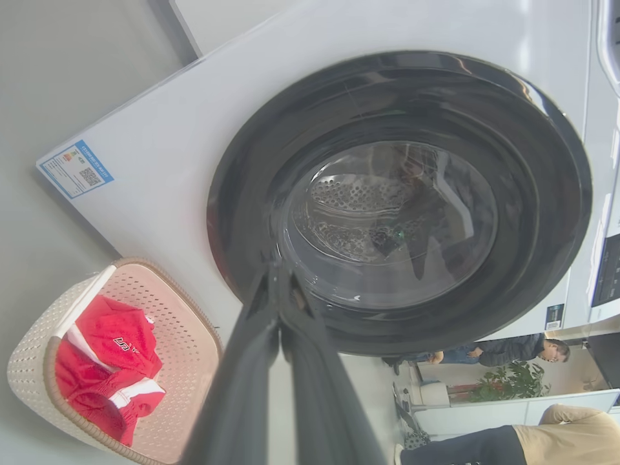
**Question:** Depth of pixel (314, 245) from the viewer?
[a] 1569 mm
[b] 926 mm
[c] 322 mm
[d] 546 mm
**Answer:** [d]

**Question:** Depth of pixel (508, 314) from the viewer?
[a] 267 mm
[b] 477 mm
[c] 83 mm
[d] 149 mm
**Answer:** [b]

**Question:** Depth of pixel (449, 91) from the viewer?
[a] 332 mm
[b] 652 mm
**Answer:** [a]

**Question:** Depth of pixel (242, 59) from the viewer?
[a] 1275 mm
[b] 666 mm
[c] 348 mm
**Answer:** [c]

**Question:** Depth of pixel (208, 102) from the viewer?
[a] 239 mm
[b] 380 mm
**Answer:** [b]

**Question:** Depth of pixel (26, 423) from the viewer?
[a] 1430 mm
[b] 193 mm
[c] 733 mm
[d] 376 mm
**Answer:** [d]

